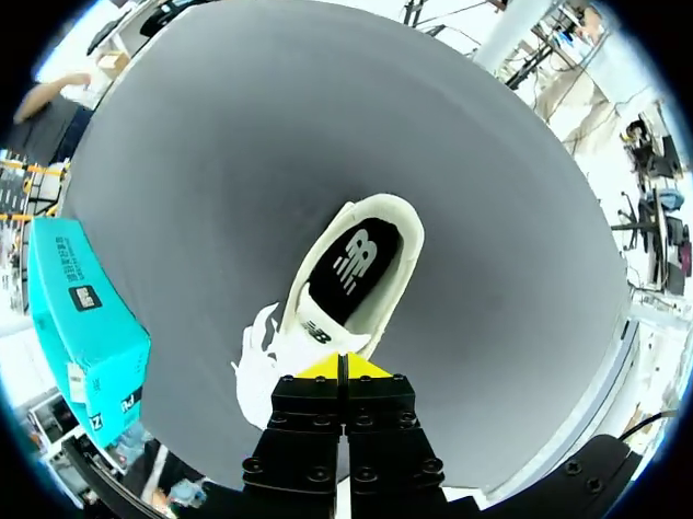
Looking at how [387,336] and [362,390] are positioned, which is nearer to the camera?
[362,390]

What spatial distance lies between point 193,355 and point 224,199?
8.61 inches

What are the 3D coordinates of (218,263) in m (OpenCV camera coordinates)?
(-0.155, 0.004, 0.250)

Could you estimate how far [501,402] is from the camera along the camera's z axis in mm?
260

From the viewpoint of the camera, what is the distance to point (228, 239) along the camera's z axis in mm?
249

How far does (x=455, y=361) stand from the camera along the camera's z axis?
0.256m

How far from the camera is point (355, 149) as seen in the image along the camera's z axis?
24.6 cm

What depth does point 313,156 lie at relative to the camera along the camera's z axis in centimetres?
24.6

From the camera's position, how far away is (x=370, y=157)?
246 mm

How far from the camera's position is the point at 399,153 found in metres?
0.246

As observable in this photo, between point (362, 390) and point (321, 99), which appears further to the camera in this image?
point (321, 99)

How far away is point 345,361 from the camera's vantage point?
0.320ft

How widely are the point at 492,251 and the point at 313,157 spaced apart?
0.807 feet

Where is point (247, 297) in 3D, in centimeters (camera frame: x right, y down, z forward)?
(-11.5, 4.4, 25.2)

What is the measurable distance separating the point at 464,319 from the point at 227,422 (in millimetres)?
376

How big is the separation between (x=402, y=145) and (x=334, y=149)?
0.080 metres

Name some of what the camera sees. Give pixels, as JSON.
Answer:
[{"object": "black insole", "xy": [348, 270]}, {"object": "white laces", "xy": [258, 352]}]
